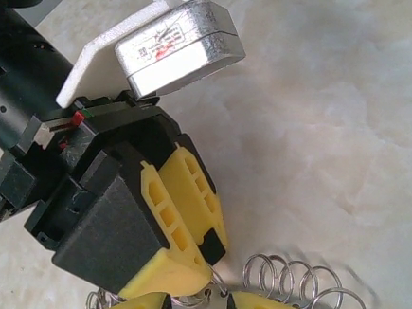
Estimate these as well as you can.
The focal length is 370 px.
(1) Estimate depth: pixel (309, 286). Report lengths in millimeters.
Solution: approx. 177 millimeters
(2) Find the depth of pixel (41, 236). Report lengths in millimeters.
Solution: approx. 169 millimeters
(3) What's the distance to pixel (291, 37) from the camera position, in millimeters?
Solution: approx. 262 millimeters
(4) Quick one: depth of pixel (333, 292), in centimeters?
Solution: approx. 17.0 centimeters
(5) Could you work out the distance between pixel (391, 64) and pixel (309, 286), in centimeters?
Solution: approx. 13.2 centimeters
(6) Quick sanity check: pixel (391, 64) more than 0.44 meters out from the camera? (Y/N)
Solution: N
